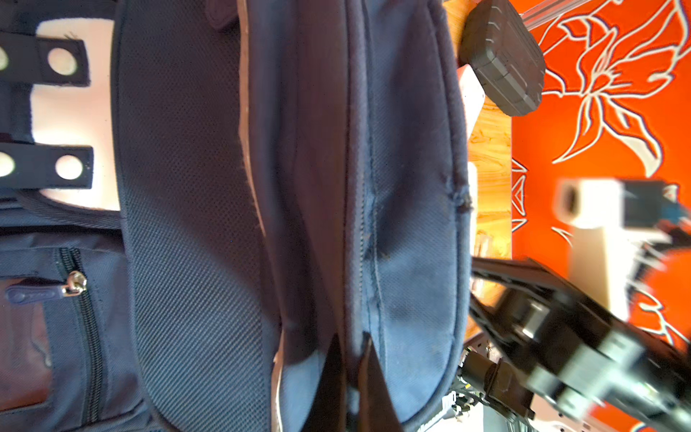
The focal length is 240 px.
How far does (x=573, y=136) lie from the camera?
0.60 meters

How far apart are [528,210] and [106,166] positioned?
85.5 centimetres

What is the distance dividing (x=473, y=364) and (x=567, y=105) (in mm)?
629

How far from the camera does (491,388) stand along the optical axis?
0.49m

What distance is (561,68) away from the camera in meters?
0.61

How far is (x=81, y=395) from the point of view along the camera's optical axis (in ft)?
0.52

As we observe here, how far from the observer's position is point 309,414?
2.37 inches

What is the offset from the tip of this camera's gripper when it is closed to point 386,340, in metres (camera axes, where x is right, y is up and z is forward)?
(0.016, 0.000, 0.005)

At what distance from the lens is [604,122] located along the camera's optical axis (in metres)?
0.56

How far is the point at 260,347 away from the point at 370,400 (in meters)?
0.06

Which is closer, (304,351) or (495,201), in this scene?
(304,351)

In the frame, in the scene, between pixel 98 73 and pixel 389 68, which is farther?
pixel 98 73

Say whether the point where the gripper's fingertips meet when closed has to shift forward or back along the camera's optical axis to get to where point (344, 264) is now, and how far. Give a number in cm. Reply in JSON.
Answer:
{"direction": "back", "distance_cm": 1.7}

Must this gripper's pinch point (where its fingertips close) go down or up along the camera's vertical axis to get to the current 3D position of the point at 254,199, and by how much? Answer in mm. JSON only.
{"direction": "up", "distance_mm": 55}

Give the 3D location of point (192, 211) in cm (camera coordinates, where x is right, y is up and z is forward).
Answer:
(-7.3, -0.1, 11.1)

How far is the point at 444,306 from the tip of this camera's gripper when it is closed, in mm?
42

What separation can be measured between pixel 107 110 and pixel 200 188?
3.45 inches

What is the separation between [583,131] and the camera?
586 millimetres

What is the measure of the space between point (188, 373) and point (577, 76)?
870mm

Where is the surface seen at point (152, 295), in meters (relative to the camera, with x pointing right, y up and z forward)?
(-0.091, -0.037, 0.111)

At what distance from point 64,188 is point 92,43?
79 millimetres

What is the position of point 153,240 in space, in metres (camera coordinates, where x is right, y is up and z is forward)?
(-0.091, -0.014, 0.112)

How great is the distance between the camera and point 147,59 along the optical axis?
0.12 m

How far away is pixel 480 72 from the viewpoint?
1.617 feet

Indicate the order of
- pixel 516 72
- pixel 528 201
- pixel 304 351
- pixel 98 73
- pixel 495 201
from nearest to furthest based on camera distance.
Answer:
pixel 304 351 < pixel 98 73 < pixel 516 72 < pixel 495 201 < pixel 528 201

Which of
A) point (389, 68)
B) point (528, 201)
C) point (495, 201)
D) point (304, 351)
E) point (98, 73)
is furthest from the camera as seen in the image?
point (528, 201)

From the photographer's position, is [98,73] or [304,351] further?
[98,73]
